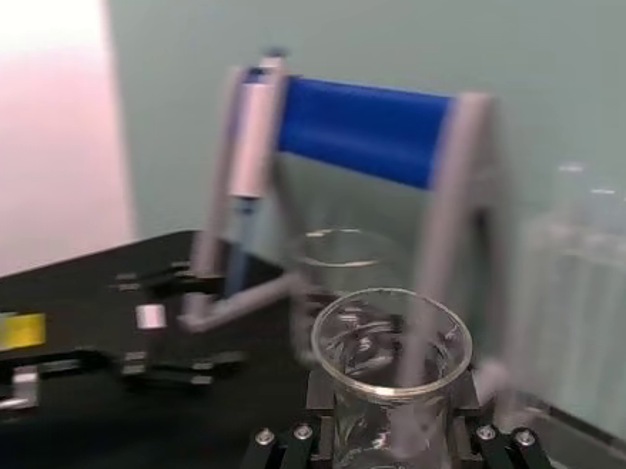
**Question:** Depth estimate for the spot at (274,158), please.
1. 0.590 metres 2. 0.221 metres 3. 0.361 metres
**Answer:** 1.

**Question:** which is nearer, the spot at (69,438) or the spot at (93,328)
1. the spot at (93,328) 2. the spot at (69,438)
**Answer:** 1.

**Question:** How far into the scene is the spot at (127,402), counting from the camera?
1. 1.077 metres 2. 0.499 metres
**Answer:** 2.

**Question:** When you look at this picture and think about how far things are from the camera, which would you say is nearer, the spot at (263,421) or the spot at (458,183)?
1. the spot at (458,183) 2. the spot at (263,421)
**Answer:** 1.

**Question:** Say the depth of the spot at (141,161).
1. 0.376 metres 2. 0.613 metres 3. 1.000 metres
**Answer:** 3.

